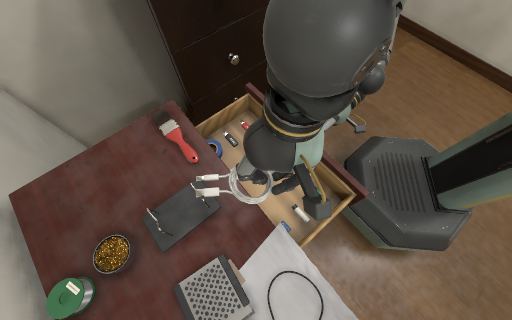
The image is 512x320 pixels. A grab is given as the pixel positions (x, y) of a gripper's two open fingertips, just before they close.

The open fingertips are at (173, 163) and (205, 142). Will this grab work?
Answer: No

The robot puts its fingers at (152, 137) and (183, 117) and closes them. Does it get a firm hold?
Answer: Yes

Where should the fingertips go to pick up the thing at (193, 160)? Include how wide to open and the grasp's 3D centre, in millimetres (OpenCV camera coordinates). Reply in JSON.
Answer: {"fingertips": [[152, 131], [188, 133]], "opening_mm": 82, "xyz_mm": [-193, -61, 491]}

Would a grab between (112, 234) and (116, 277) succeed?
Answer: Yes

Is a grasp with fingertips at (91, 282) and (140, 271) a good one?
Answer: No

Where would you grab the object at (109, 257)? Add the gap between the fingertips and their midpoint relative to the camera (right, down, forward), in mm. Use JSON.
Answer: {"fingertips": [[109, 280], [124, 230]], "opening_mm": 81, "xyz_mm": [-243, 165, 380]}

